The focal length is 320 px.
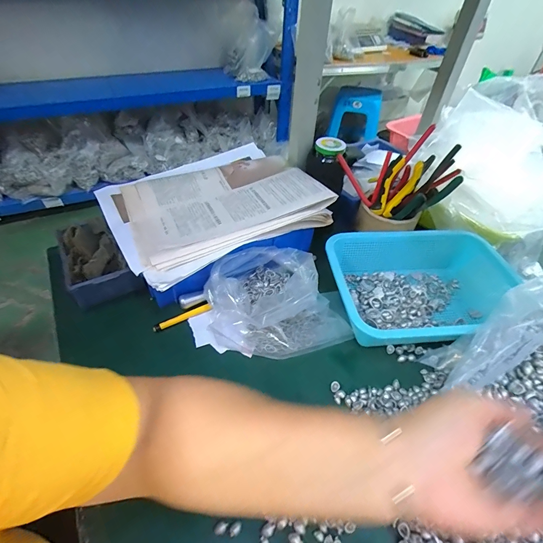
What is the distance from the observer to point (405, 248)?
529 mm

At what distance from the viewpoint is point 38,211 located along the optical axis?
2.148m

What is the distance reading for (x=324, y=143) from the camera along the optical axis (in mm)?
505

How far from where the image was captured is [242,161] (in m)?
0.578

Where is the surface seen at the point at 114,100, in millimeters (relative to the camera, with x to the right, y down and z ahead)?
(-1031, -1125, 2094)

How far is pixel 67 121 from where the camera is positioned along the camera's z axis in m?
2.169

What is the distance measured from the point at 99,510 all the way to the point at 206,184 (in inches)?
17.34

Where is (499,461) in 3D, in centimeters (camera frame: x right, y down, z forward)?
(14.7, 12.2, 20.5)

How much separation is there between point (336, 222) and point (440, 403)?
45.6 centimetres

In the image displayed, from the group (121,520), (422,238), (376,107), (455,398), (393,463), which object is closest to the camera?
(393,463)

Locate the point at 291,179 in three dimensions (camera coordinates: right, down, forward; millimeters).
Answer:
(32, -144, 501)

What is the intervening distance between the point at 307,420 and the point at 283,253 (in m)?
0.300

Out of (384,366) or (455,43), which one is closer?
(384,366)

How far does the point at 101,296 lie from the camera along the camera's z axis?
0.479 m

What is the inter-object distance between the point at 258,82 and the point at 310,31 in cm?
152.7

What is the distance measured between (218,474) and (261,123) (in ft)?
6.986

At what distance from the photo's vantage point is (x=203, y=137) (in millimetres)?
2118

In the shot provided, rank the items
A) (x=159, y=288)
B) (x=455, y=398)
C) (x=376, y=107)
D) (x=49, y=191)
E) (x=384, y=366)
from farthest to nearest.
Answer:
(x=49, y=191), (x=376, y=107), (x=384, y=366), (x=159, y=288), (x=455, y=398)

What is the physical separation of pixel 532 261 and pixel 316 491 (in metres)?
0.576

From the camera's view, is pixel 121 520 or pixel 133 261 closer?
pixel 121 520

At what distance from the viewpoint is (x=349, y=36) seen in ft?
5.345

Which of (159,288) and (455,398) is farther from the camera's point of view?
(159,288)

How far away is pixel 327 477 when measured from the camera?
0.194 meters
